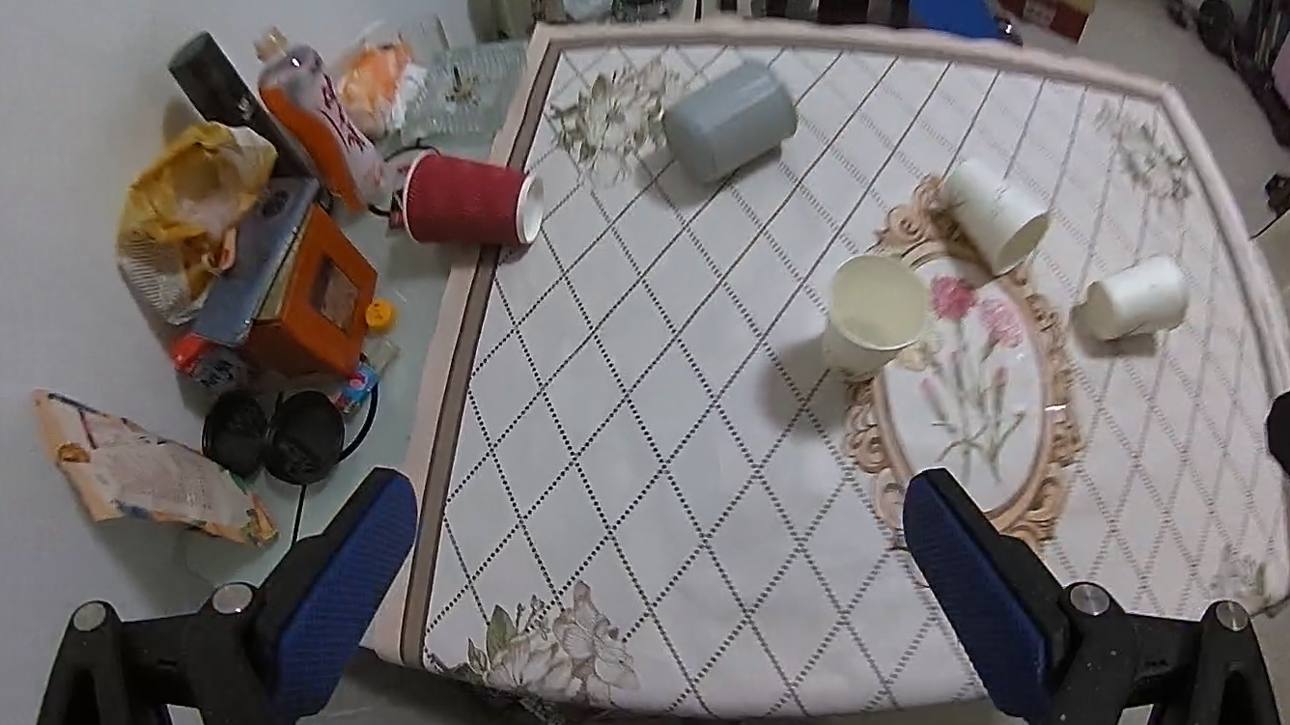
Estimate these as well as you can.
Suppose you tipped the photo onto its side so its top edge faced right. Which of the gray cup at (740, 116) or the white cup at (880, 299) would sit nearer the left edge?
The white cup
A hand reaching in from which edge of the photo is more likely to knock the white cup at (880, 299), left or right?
Right
